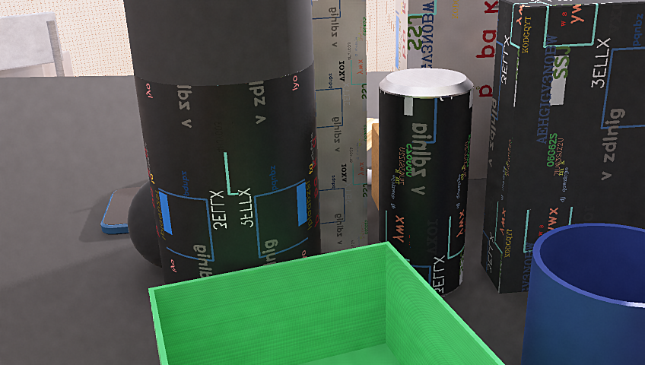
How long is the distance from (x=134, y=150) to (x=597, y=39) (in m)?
0.475

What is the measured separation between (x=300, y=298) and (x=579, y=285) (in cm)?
14.0

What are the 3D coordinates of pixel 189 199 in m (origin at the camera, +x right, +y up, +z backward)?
(-0.063, -0.008, -0.308)

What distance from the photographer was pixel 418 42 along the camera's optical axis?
20.69 inches

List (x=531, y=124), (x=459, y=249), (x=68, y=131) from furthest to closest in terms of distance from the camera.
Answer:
(x=68, y=131)
(x=459, y=249)
(x=531, y=124)

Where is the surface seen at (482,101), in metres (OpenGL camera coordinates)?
(0.134, 0.068, -0.547)

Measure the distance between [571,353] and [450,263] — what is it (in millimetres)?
125

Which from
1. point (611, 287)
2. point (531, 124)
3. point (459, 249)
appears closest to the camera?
point (611, 287)

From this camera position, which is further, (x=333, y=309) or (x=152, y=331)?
(x=152, y=331)

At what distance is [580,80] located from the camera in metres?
0.356

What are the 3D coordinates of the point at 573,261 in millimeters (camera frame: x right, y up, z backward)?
(123, -39, -321)

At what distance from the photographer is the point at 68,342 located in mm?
374

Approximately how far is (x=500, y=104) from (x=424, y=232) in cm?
8.7

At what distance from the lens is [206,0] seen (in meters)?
0.270

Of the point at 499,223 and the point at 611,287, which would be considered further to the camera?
the point at 499,223

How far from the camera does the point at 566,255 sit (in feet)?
1.044

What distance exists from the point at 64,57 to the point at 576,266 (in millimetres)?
2638

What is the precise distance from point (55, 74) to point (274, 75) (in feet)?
8.227

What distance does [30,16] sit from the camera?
2300mm

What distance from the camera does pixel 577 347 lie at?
26.9 centimetres

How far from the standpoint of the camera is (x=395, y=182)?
1.234ft

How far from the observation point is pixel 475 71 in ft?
1.763
